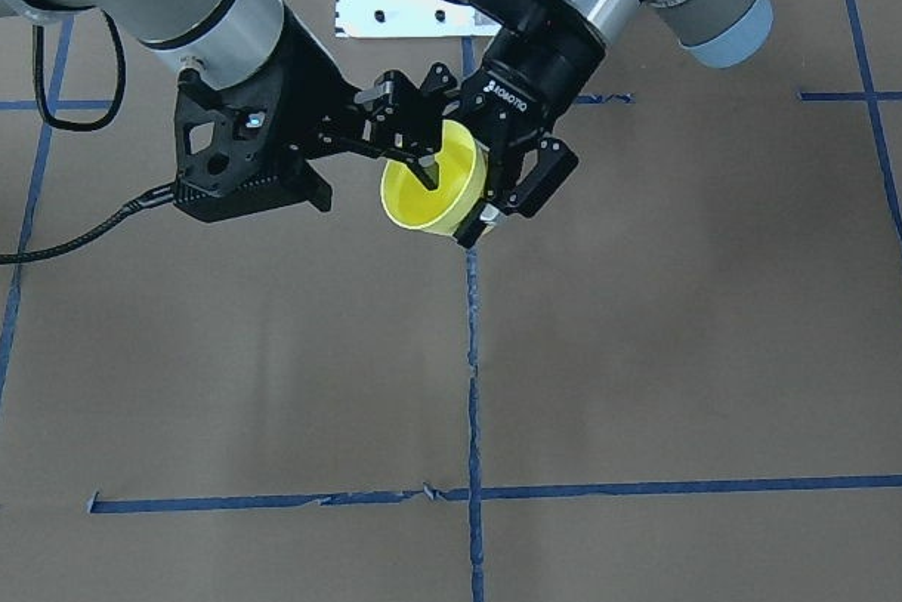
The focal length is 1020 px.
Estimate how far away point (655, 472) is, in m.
0.848
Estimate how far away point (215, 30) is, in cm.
54.5
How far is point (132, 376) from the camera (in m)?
0.861
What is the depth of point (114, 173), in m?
0.947
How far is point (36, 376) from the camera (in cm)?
85.6
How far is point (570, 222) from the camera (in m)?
0.948
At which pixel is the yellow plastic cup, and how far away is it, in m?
(460, 156), 0.768 m
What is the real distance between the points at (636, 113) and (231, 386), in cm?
46.5
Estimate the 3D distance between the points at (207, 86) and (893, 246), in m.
0.646
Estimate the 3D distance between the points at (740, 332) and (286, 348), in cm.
39.8
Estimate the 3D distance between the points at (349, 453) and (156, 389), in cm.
17.4
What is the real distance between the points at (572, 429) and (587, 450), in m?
0.022
